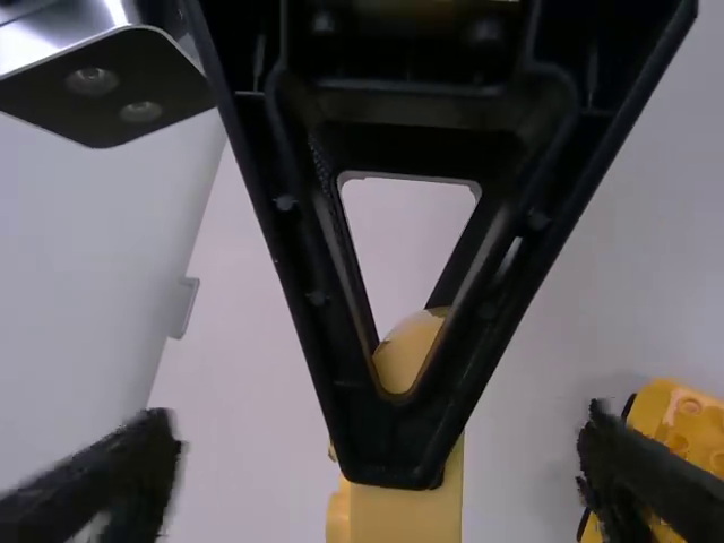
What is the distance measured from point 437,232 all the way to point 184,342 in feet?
0.953

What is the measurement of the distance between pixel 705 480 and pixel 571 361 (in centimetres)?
18.5

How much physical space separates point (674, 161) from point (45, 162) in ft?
1.601

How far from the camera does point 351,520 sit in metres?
0.073

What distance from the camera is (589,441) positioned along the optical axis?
0.289 feet

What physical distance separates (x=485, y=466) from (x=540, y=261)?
221 millimetres

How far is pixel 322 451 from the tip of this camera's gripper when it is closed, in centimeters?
24.0

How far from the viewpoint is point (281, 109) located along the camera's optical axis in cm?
6.0

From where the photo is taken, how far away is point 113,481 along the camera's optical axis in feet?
0.235

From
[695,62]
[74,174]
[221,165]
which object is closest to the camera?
[695,62]

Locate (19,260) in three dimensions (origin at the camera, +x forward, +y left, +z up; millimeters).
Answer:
(385, 310, 13)

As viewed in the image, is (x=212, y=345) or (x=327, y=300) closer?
(x=327, y=300)

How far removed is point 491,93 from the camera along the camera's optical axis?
6.1 centimetres

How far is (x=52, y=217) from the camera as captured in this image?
40.2 cm

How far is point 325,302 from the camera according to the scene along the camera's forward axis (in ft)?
0.218

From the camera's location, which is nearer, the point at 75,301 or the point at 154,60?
the point at 154,60

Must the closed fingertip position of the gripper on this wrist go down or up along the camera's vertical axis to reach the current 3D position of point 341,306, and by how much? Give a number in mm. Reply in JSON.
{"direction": "up", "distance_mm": 30}

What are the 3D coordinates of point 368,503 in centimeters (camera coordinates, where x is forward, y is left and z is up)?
(7.2, 0.1, -3.8)

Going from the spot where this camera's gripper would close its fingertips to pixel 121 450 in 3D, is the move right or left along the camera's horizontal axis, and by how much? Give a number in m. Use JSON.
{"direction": "left", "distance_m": 0.043}

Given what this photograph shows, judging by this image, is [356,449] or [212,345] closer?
[356,449]

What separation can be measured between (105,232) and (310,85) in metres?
0.456

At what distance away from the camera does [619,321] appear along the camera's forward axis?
0.231m

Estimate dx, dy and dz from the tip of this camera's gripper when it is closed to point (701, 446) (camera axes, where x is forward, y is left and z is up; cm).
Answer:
(8.7, -13.7, -3.6)

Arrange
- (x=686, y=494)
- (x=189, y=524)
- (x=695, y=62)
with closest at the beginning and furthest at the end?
1. (x=686, y=494)
2. (x=695, y=62)
3. (x=189, y=524)

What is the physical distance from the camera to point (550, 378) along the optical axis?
9.55 inches

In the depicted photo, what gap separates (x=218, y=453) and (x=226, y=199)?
0.259m

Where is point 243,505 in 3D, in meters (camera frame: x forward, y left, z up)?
(0.341, 0.100, -0.178)
